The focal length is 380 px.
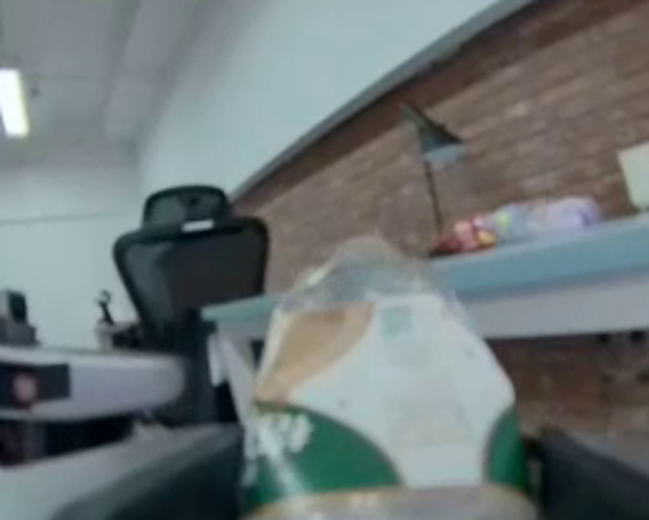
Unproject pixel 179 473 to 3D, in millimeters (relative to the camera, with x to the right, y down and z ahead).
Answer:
(-30, 43, 71)

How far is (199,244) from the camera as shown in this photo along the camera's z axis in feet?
3.952

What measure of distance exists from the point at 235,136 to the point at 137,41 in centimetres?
172.7

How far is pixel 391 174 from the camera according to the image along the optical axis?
1.407 meters

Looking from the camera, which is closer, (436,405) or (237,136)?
(436,405)

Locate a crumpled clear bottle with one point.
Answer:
(383,445)

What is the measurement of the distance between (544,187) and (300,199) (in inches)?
50.04

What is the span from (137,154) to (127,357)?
207.71 inches

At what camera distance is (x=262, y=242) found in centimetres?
133.3

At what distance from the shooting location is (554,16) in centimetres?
80.3

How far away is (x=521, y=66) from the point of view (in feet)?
3.003

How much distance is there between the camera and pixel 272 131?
183.3 cm

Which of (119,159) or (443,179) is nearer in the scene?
(443,179)

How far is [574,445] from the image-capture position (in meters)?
0.067

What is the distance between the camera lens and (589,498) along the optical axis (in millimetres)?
56

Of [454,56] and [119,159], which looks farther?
[119,159]

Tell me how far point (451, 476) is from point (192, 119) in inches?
123.90

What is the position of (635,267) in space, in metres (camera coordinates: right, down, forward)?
(0.187, 0.006, 0.182)
